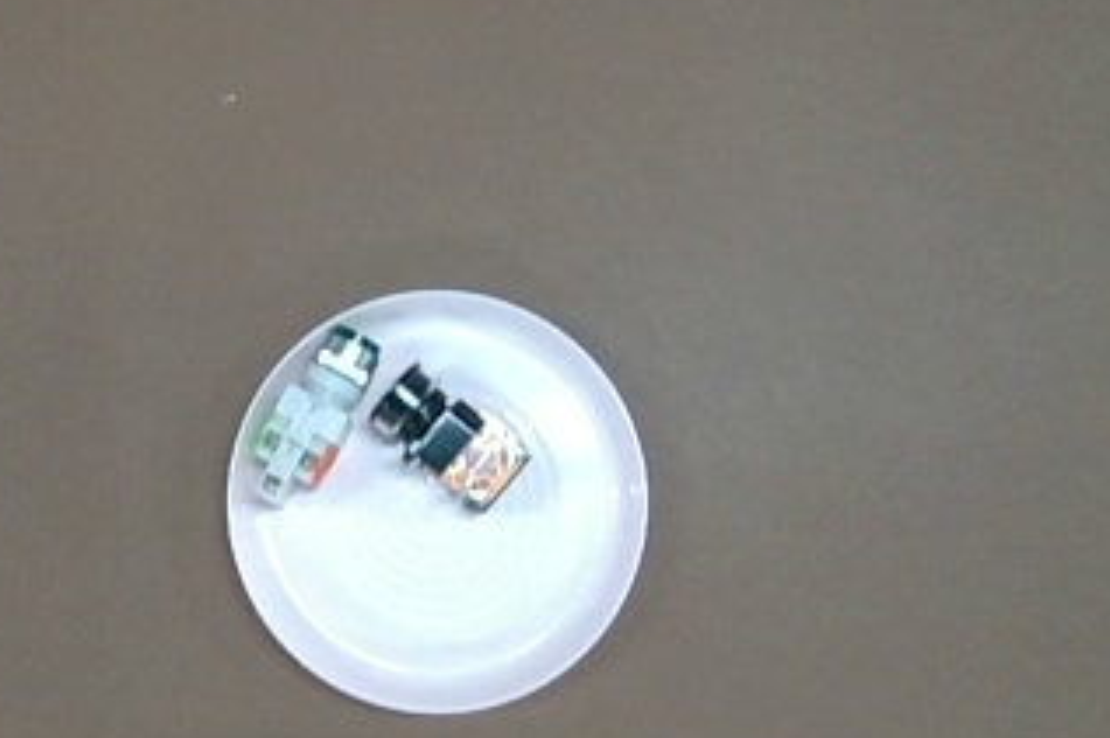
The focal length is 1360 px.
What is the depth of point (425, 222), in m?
0.629
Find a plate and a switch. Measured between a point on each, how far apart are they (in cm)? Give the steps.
Plate: at (432, 617), depth: about 60.2 cm
Switch: at (460, 449), depth: about 59.4 cm
Gap in the image plane: about 7.6 cm
Depth gap = 60.2 - 59.4 = 0.8 cm
Distance = sqrt(gap in the image plane^2 + depth gap^2) = sqrt(7.6^2 + 0.8^2) = 7.6 cm
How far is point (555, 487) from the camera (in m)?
0.607
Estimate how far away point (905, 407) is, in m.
0.609
